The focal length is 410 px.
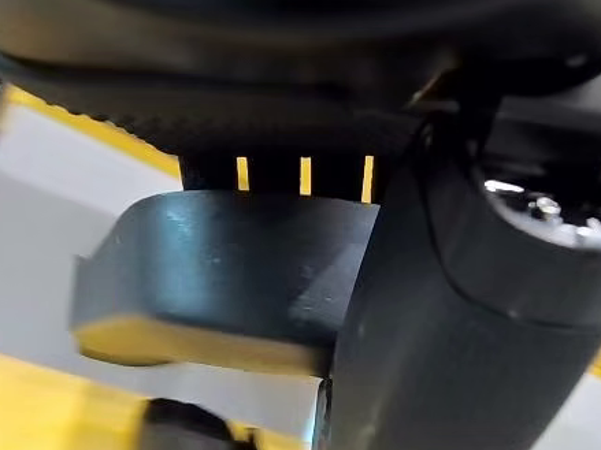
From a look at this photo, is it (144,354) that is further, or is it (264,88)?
(144,354)

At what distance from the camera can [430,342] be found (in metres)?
0.07

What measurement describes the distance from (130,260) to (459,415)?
0.259ft

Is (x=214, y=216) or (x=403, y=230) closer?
(x=403, y=230)

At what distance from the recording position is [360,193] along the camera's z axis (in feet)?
0.35

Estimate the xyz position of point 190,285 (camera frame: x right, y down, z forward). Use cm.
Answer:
(-2.5, 1.4, 9.4)

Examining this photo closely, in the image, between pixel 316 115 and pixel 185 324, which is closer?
pixel 316 115

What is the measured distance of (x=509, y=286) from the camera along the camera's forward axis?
0.199 feet

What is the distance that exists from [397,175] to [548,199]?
0.02 m

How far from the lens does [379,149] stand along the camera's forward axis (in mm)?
84

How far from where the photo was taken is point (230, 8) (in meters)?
0.05

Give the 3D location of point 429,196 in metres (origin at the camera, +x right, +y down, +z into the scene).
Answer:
(0.021, -0.005, 0.067)

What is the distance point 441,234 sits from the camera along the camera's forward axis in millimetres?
65

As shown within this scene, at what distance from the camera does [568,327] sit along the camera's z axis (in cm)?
6.2

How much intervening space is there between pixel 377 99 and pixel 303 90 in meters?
0.01

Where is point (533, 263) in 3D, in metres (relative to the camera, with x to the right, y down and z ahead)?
(0.033, 0.006, 0.058)

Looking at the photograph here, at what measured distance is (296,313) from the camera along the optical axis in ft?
0.30

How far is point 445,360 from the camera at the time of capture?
0.07 metres

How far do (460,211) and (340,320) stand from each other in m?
0.04
